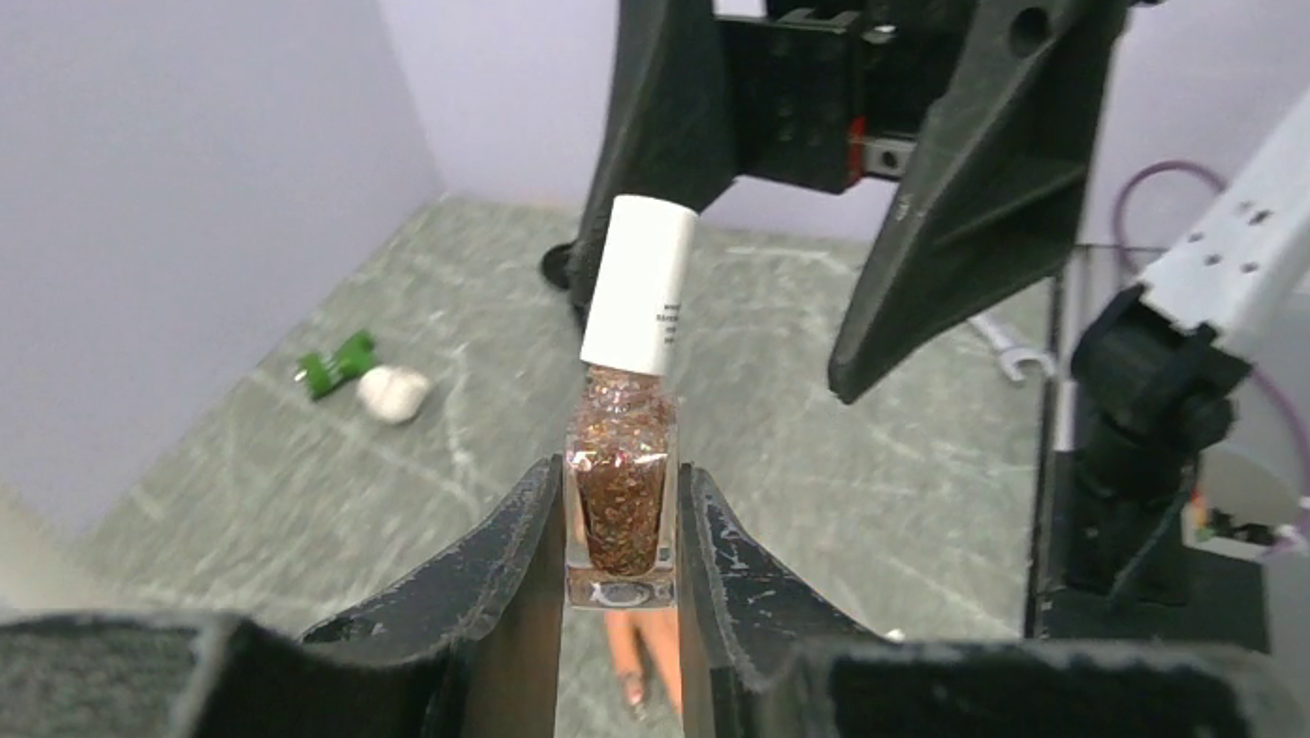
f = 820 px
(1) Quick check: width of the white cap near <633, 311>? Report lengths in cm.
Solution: 1.4 cm
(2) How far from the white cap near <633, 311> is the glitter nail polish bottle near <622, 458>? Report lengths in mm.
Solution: 25 mm
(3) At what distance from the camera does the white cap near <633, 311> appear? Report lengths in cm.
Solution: 13.9 cm
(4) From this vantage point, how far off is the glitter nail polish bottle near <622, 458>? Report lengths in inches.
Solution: 5.3 in
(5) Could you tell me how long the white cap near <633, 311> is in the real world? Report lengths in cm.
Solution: 3.0 cm
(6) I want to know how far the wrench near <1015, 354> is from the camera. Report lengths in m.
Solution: 0.671 m
